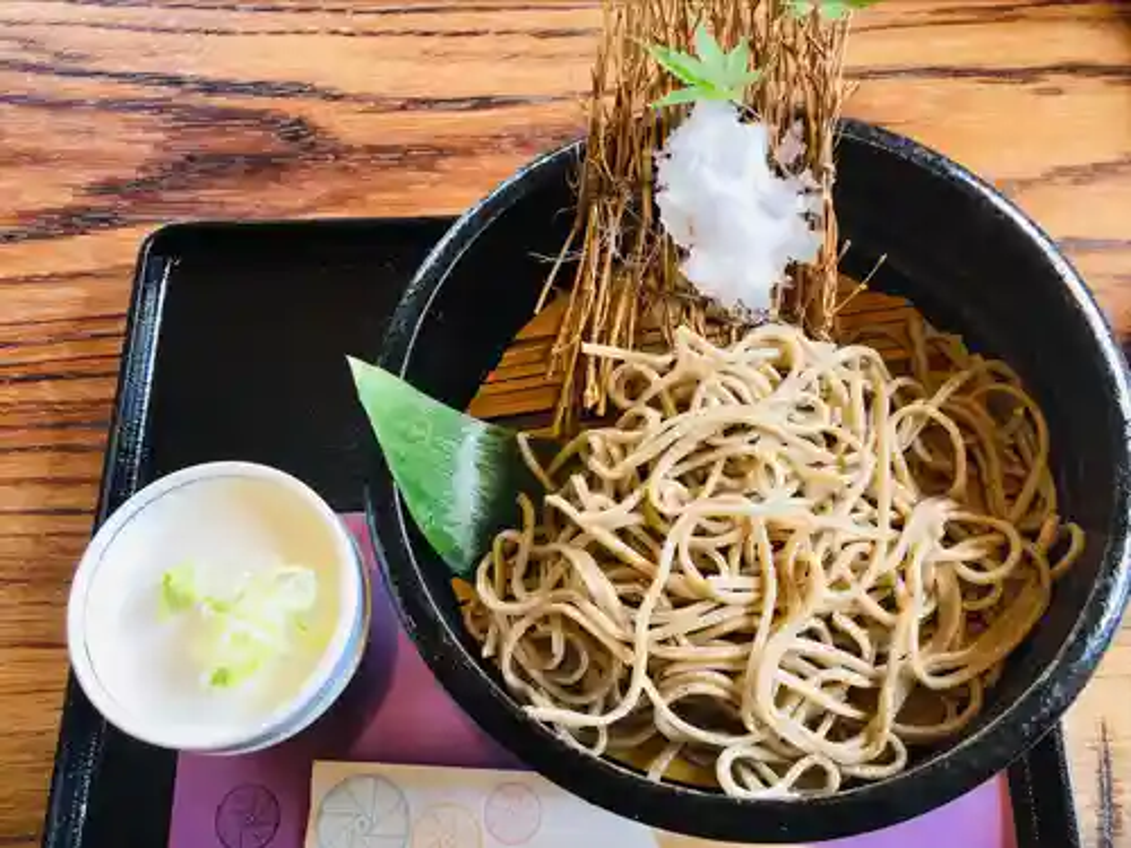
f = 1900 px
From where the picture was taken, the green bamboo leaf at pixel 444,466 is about 20 inches away.
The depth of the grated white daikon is 20 inches.
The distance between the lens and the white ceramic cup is 20 inches.
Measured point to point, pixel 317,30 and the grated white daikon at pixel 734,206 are 9 inches apart.
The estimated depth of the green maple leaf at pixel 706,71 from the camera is 19 inches.
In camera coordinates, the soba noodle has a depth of 20 inches.
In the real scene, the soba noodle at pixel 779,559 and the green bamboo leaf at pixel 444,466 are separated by 4 inches, point to point.
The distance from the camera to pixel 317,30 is 26 inches.
